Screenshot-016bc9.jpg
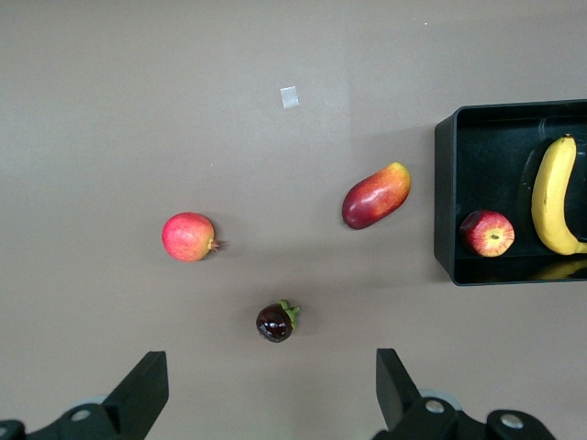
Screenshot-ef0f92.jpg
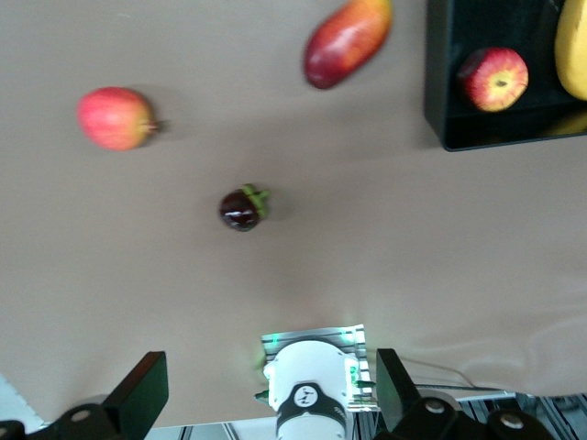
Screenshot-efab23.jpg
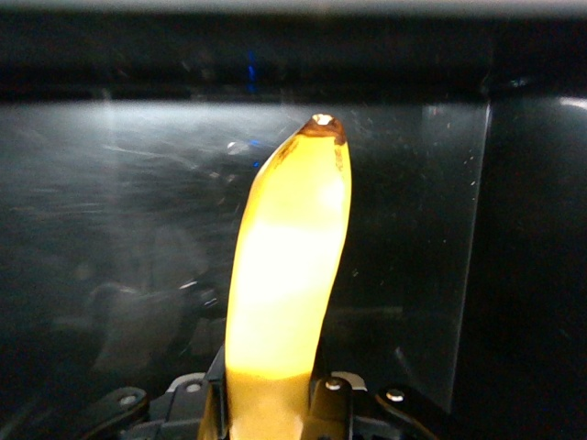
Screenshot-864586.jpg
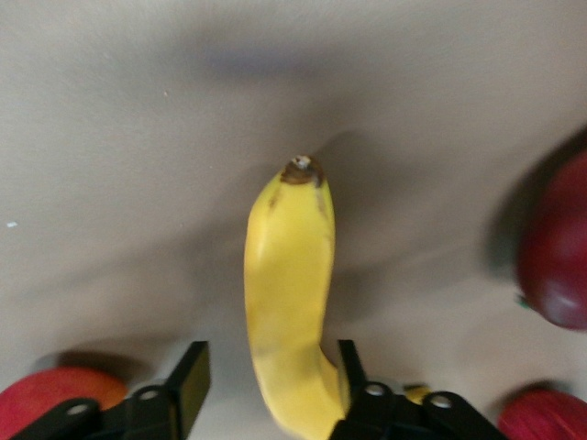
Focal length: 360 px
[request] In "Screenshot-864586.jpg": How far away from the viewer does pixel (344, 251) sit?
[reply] ~0.170m
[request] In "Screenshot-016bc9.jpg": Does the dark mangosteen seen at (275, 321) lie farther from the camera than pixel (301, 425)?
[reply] No
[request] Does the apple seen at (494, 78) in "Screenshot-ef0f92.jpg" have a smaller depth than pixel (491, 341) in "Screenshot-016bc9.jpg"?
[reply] Yes
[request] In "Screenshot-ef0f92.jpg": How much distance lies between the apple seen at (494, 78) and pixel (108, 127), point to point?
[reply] ~0.447m
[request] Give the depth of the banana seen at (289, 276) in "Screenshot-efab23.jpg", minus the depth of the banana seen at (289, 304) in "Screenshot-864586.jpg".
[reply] -0.034m
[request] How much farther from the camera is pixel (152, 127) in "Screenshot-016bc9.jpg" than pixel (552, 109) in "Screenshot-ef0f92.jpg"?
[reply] 0.118m
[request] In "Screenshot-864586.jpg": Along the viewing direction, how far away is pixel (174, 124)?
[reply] ~0.135m
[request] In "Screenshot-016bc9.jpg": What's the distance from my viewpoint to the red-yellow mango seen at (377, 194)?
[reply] ~0.511m
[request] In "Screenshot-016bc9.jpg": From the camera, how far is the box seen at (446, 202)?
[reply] ~0.503m
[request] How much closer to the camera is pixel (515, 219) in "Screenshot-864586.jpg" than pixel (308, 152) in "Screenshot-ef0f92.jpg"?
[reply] 0.334m
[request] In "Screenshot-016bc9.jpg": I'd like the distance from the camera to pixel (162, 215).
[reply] ~0.589m
